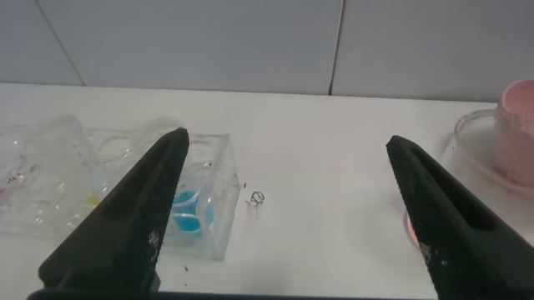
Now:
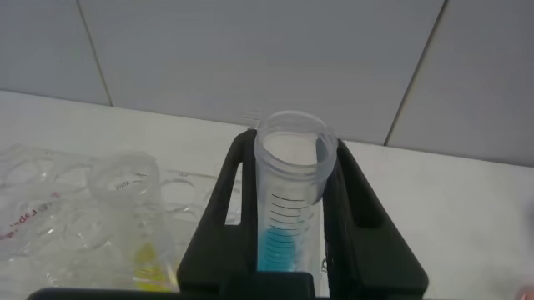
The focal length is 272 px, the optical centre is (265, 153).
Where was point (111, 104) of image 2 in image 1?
[83, 84]
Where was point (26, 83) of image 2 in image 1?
[5, 70]
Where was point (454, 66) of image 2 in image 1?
[374, 14]
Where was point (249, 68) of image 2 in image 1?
[194, 36]
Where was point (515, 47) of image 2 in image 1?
out of view
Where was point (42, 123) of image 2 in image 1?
[23, 104]
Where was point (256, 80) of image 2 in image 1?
[202, 46]
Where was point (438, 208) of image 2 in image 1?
[363, 145]
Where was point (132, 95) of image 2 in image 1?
[99, 71]
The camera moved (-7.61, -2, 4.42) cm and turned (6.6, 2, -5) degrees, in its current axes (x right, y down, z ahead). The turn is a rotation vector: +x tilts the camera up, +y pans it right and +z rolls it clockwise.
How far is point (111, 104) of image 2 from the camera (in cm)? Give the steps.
Match in image 1: (83, 84)
Lens distortion: small
Without the rotation = (83, 84) rotated by (-6.6, -2, 5) degrees = (79, 99)
Shift in x = 79 - 111 = -32 px
Pixels from centre = 79 - 265 = -186 px
Depth = (focal length · move right - pixels from centre · move ahead) / shift = (272 · (-7.61) - (-186) · 4.42) / (-32) = (-2069.92 - (-822.12)) / (-32) = -1247.8 / (-32) = 39.0 cm
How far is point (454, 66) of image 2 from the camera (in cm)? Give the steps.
Match in image 1: (374, 14)
Lens distortion: small
Without the rotation = (374, 14) rotated by (-6.6, -2, 5) degrees = (368, 62)
Shift in x = 368 - 454 = -86 px
Pixels from centre = 368 - 265 = 103 px
Depth = (focal length · move right - pixels from centre · move ahead) / shift = (272 · (-7.61) - 103 · 4.42) / (-86) = (-2069.92 - 455.26) / (-86) = -2525.18 / (-86) = 29.4 cm
